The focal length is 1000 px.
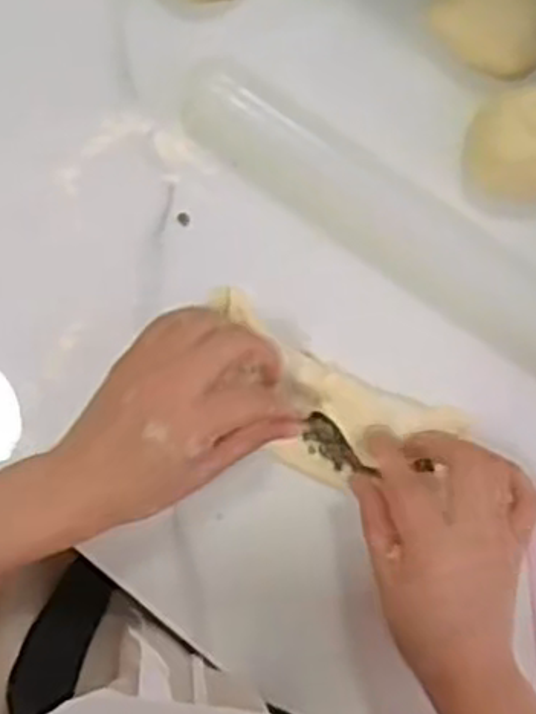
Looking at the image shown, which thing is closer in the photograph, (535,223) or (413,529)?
(413,529)

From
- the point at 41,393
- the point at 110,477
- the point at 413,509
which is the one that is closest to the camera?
the point at 110,477

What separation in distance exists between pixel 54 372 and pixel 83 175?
114 millimetres

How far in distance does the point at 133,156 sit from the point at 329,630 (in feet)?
0.948

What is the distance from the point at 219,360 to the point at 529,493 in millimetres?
176

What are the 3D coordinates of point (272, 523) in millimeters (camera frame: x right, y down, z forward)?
(2, 93, 568)

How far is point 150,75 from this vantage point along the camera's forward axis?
1.844 ft

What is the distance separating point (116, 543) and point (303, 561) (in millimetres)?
104

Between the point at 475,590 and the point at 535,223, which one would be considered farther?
the point at 535,223

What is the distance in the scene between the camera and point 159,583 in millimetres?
564

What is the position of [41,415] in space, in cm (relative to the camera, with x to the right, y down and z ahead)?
(-12.7, 3.2, 55.7)

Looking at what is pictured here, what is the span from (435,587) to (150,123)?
294 millimetres

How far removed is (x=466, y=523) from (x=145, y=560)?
179mm

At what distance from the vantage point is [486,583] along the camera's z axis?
19.44 inches

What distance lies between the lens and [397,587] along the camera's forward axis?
510 millimetres

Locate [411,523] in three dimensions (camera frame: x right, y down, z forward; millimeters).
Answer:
(71, 82, 508)

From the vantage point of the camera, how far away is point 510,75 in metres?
0.563

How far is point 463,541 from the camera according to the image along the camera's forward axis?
19.54 inches

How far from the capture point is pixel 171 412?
0.469 m

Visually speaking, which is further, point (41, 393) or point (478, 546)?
point (41, 393)

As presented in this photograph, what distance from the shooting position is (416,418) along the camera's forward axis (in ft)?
1.825

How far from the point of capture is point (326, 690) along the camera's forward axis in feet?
1.880

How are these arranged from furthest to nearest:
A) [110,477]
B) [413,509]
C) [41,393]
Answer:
[41,393], [413,509], [110,477]
